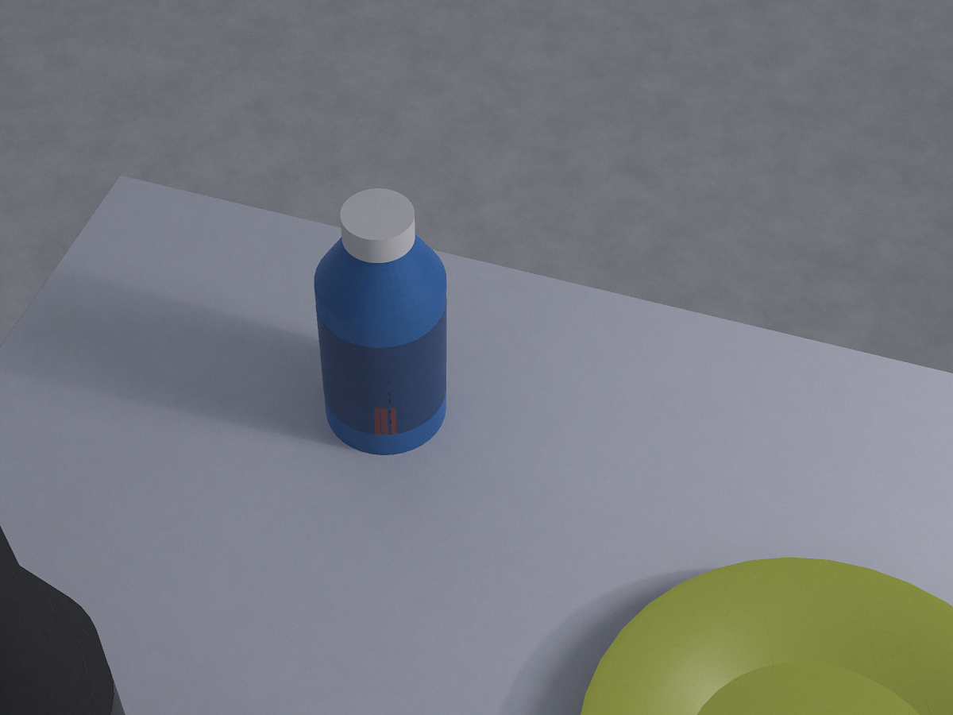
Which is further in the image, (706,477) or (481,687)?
(706,477)

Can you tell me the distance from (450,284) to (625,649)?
22.8 cm

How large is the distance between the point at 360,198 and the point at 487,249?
1.50 m

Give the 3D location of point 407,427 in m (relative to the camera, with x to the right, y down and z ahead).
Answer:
(-0.031, 0.031, 0.674)

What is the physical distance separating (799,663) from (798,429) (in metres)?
0.12

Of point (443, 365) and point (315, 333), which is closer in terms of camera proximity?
point (443, 365)

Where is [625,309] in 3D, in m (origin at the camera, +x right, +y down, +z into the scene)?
(0.073, -0.024, 0.747)

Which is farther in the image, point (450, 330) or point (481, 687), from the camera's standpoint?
point (450, 330)

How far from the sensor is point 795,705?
60.3 centimetres

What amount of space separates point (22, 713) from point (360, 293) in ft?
0.78

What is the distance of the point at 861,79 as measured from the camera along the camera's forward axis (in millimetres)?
2368

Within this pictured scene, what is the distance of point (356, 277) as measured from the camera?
0.62 meters

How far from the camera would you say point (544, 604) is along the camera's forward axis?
25.02 inches

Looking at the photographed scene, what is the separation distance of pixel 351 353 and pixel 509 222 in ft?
5.00

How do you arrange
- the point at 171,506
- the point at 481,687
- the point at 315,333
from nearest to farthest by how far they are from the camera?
the point at 481,687, the point at 171,506, the point at 315,333

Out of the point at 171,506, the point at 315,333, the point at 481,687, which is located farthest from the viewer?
the point at 315,333

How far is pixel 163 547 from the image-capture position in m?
0.65

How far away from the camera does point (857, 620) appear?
0.62 meters

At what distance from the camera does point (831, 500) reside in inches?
26.50

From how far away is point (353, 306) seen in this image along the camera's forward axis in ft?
2.03

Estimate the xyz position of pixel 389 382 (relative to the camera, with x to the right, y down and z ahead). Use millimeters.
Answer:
(-37, 11, 647)

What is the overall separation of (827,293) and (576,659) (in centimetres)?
152.5

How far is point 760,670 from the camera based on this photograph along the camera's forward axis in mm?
612
